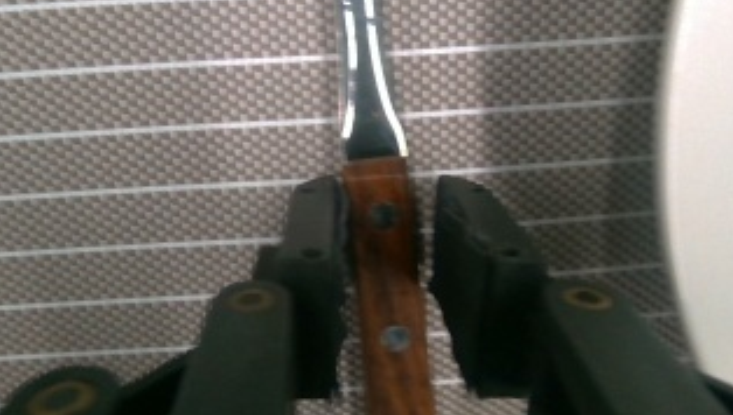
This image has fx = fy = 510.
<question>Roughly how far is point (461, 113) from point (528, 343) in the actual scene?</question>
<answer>Going straight from point (461, 113) to point (528, 343) covers 5.4 cm.</answer>
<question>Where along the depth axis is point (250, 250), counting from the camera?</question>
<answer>Relative to the camera, point (250, 250) sits at a depth of 11.7 cm.</answer>
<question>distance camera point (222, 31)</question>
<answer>In this image, the depth of point (222, 31) is roughly 10.1 cm.</answer>
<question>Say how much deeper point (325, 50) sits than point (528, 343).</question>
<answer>In this image, point (325, 50) is behind point (528, 343) by roughly 2.8 cm.</answer>
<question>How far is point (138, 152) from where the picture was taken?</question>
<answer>The distance between the lens and point (138, 152) is 10.7 cm.</answer>
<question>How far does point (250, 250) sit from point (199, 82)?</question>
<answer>Point (199, 82) and point (250, 250) are 3.9 cm apart.</answer>
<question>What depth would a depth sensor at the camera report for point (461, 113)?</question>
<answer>Looking through the camera, point (461, 113) is about 11.1 cm away.</answer>
